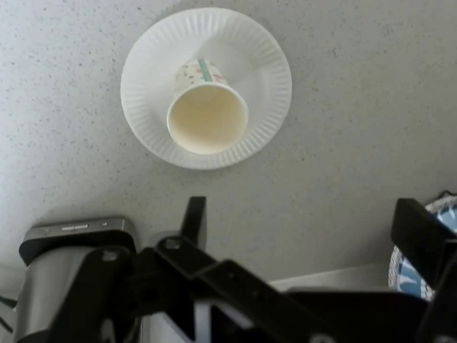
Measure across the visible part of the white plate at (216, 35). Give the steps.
Actual span: about 22.1 cm
Edge pixels: (126, 120), (285, 56)
Span in the image = sqrt((285 - 126)^2 + (120 - 56)^2) = 171 px
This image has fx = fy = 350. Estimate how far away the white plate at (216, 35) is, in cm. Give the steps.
Distance from the camera = focal length * actual span / span in the image = 350 * 22.1 / 171 = 45.2 cm
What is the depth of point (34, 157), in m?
0.491
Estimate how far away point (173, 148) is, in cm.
50.2
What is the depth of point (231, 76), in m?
0.458
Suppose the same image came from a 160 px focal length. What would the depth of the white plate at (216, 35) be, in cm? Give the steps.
Distance from the camera = focal length * actual span / span in the image = 160 * 22.1 / 171 = 20.7 cm
